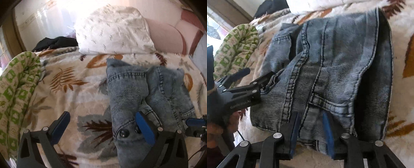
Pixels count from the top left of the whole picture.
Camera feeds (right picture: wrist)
[request] What's the z-distance of the jeans at pixel x=338, y=52 from the camera?
a. 32.2 centimetres
b. 51.4 centimetres
c. 12.6 centimetres
d. 20.1 centimetres
[reply] c
[request] what's the gap in depth from the spot at pixel x=274, y=143 to the spot at pixel x=312, y=50
a. 8.0 centimetres
b. 4.8 centimetres
[reply] a
[request] What's the camera depth reading for the spot at pixel x=272, y=84?
a. 8.4 centimetres
b. 15.3 centimetres
[reply] b
[request] quick q: the spot at pixel x=287, y=115 under 20 centimetres from the cam?
a. Yes
b. No
[reply] a
[request] Depth of the spot at pixel x=300, y=72 minus depth of the spot at pixel x=372, y=131?
a. 3.1 centimetres
b. 10.1 centimetres
c. 5.6 centimetres
[reply] c
[request] Depth reading at the spot at pixel x=328, y=44?
a. 9.2 centimetres
b. 12.9 centimetres
c. 6.5 centimetres
d. 18.2 centimetres
[reply] b
